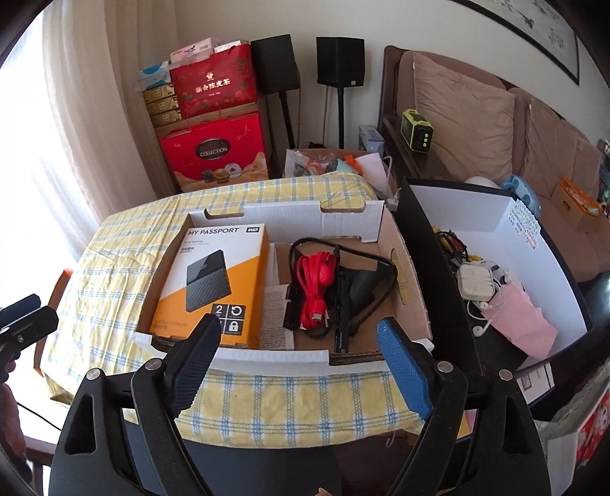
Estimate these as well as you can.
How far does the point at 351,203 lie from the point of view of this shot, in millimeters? It's roughly 359 mm from the lens.
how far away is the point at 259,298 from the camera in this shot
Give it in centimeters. It's 22.2 cm away.
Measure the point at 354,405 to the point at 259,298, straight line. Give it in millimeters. Roughly 134 mm.
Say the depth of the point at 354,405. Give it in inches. I'd estimate 6.6 in.
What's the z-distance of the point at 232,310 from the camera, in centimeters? I'd say 19.1 cm.
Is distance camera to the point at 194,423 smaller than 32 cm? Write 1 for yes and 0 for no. 1
